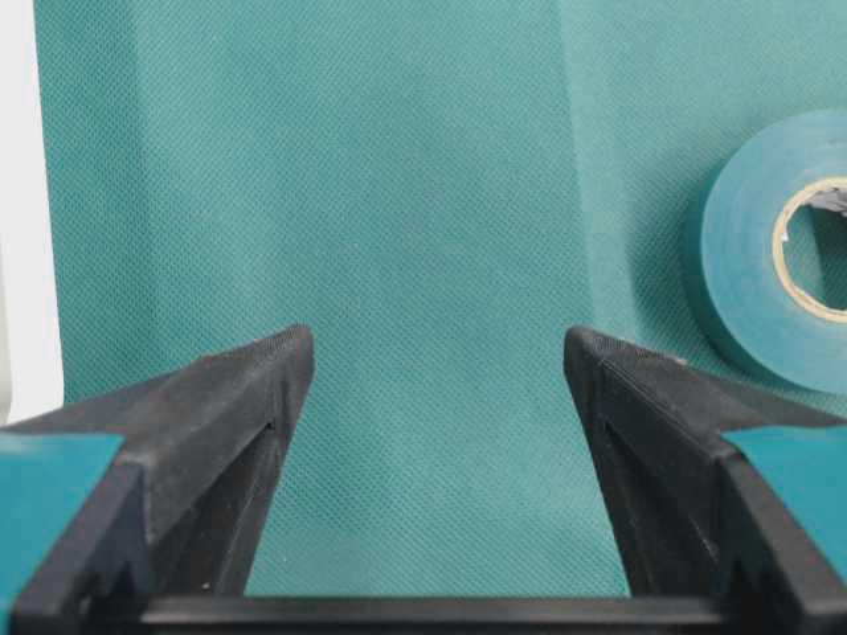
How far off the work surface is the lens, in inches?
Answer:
8.9
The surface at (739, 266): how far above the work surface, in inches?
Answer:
0.7
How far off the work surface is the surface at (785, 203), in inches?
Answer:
0.8
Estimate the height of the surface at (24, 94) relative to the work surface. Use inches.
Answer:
1.7
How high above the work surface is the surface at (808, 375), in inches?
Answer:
0.8
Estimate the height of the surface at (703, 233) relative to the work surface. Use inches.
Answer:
0.7
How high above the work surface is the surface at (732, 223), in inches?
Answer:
0.7
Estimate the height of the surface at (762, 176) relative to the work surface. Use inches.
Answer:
0.8
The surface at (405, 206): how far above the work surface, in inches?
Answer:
0.0
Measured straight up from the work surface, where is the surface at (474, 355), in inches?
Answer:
0.0
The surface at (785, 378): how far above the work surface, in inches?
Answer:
0.8
